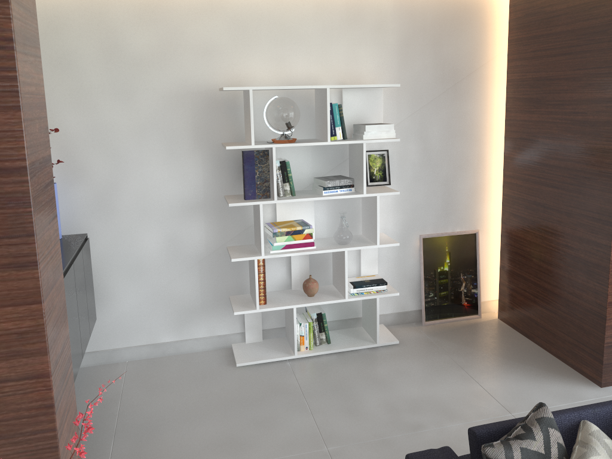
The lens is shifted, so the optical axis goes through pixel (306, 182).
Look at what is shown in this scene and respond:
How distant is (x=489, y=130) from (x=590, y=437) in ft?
8.55

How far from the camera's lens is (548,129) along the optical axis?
3446mm

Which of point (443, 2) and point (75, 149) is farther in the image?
point (443, 2)

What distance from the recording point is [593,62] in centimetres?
304

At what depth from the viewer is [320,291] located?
3742 mm

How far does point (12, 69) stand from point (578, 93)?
329 centimetres

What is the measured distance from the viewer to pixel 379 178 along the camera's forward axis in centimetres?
380

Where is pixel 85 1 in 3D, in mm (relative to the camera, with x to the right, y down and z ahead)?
(-1339, -1100, 3210)

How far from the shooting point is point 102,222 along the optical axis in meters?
3.43

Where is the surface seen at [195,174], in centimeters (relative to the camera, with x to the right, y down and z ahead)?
(-74, -5, 352)

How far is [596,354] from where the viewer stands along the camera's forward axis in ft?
10.4

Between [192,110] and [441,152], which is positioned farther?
[441,152]

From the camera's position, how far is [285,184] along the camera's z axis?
11.4 ft

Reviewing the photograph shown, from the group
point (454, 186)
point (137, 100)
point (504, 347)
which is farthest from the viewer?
point (454, 186)

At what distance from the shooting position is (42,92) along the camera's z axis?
633 millimetres

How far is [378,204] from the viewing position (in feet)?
11.6

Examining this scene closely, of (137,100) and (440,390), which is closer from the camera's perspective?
(440,390)

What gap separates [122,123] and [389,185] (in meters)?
1.90

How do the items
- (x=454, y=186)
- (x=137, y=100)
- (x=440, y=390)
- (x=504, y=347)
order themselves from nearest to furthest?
1. (x=440, y=390)
2. (x=137, y=100)
3. (x=504, y=347)
4. (x=454, y=186)

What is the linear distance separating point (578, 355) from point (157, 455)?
8.37 ft

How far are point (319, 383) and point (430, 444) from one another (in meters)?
0.81

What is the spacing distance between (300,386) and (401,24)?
251cm

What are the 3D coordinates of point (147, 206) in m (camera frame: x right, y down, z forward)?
(-1.04, 0.16, 3.48)
